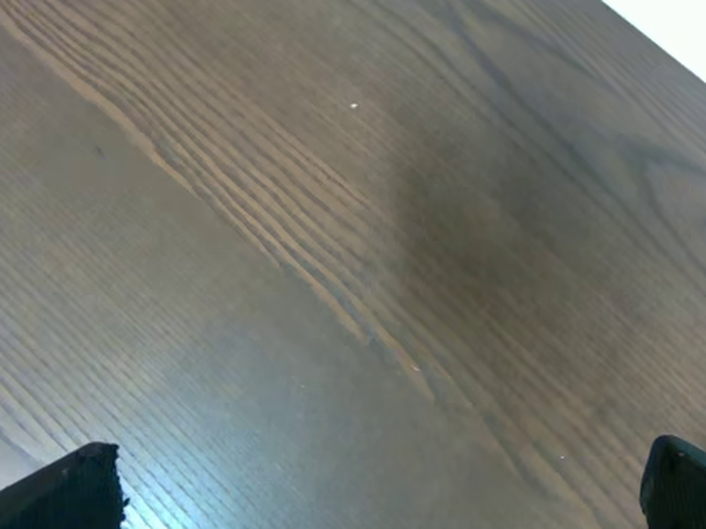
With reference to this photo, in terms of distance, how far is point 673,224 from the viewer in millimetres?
416

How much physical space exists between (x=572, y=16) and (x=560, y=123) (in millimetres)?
102

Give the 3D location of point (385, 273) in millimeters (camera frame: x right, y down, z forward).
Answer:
(23, 7, 385)

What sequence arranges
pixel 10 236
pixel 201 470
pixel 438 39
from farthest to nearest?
pixel 438 39 → pixel 10 236 → pixel 201 470

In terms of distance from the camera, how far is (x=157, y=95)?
403 millimetres

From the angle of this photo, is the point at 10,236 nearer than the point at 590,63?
Yes

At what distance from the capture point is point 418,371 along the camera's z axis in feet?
1.217

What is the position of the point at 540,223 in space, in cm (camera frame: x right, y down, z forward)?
(14.0, -3.1, 40.6)

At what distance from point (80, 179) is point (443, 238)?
10.12 inches

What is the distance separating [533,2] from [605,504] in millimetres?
394

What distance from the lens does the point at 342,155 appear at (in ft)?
1.328

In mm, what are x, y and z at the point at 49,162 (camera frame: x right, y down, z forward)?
(-208, -70, 383)

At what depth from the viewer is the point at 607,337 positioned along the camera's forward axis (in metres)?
0.390

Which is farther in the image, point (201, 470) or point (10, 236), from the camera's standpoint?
point (10, 236)

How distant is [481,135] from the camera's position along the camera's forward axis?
41.9cm

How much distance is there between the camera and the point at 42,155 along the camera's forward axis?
38.3 cm

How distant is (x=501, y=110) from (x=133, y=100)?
275 mm

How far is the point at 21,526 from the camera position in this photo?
0.070 meters

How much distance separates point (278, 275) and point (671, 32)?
378 millimetres

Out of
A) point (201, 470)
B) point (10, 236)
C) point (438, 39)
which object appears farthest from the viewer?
point (438, 39)

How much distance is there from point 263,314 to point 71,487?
0.290 meters

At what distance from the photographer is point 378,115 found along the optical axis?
1.364 feet

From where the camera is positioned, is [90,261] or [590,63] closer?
[90,261]
